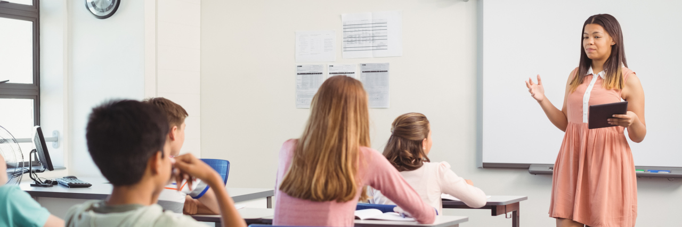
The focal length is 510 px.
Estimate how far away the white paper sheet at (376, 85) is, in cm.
379.9
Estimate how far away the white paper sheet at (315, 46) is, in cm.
393.4
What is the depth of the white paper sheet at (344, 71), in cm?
387.9
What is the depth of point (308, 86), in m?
3.973
